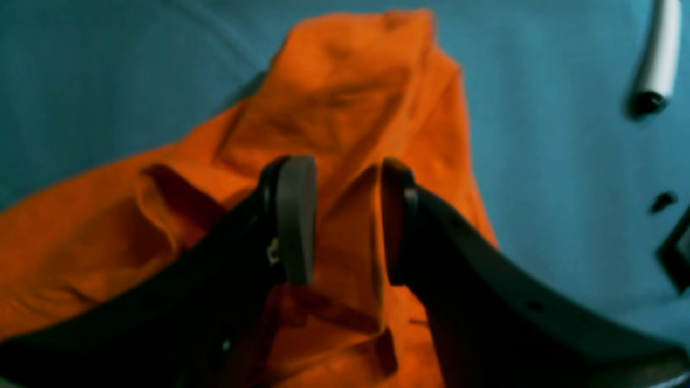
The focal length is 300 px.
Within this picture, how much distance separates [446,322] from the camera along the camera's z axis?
7.6cm

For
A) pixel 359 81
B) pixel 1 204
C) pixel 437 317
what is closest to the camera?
pixel 437 317

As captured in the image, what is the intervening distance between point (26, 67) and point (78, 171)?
7.1 cm

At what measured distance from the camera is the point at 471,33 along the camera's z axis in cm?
18.6

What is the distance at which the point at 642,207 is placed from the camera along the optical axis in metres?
0.182

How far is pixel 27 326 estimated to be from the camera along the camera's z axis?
142mm

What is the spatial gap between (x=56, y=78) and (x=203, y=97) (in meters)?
0.086

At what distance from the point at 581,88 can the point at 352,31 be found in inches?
6.32

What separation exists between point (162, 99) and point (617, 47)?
292 mm

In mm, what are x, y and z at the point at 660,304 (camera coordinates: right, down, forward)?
(192, 68, 177)

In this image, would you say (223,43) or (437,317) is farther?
(223,43)

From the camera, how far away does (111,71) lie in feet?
0.562

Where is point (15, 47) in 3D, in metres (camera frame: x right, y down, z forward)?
(-0.194, -0.087, 0.169)

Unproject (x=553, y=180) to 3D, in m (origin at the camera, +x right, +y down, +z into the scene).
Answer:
(0.127, -0.009, 0.180)

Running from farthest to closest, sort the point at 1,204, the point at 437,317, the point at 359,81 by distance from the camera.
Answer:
the point at 1,204 > the point at 359,81 > the point at 437,317

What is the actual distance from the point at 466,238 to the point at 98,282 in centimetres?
17.0

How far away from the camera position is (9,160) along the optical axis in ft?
0.535

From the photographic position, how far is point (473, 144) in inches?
7.00

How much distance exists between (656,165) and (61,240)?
35.2 cm

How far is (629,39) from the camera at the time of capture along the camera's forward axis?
0.195 metres

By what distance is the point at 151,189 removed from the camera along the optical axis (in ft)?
0.412

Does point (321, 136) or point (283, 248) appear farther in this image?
point (321, 136)
